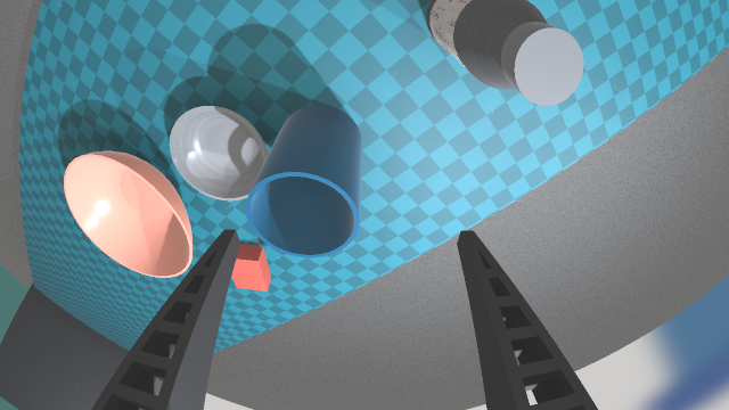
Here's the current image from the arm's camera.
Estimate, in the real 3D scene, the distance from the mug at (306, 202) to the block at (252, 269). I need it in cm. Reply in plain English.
14.5 cm
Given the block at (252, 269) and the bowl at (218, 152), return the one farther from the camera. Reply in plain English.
The block is the more distant one.
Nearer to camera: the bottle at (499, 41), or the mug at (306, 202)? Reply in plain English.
The bottle, I think.
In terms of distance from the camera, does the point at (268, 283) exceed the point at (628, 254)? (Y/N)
N
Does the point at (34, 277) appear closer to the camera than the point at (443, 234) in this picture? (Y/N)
N
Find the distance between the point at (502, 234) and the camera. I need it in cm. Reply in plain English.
Looks like 132.2 cm.
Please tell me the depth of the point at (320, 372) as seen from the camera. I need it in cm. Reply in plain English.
It's 249.7 cm away.
